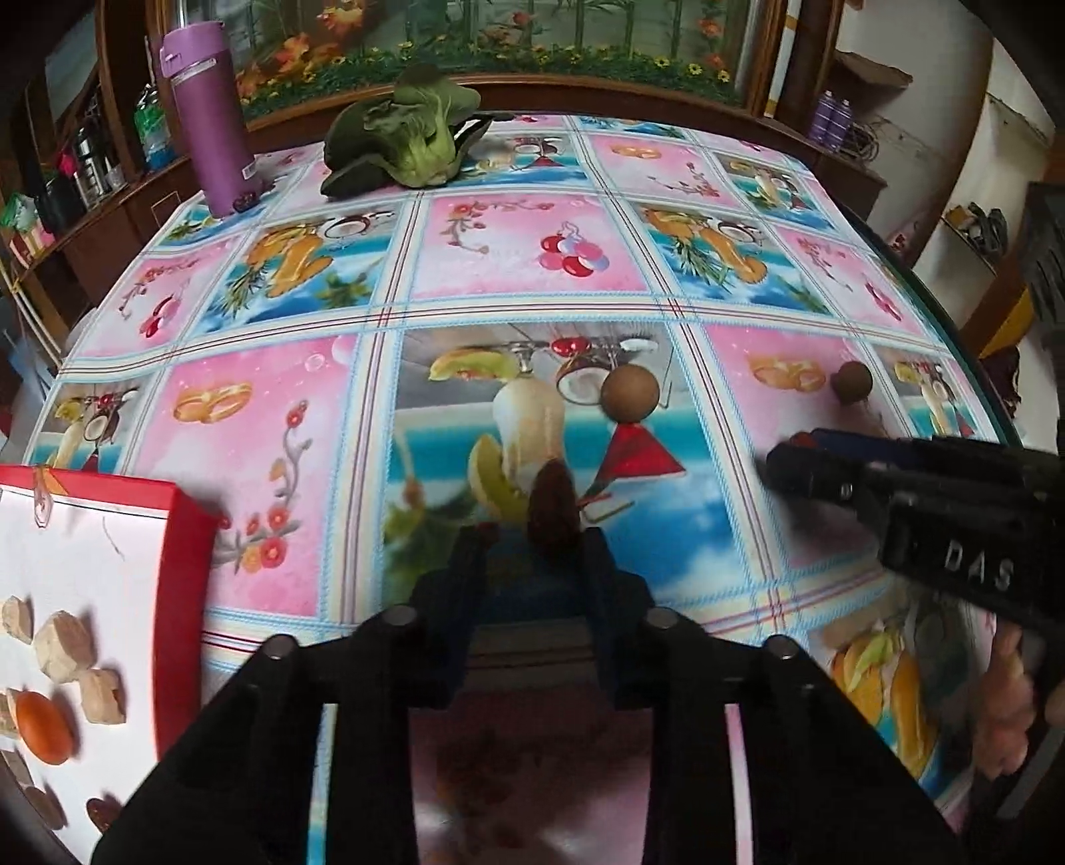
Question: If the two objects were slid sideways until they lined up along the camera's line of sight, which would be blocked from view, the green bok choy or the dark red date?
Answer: The green bok choy

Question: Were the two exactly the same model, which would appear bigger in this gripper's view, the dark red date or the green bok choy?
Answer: The dark red date

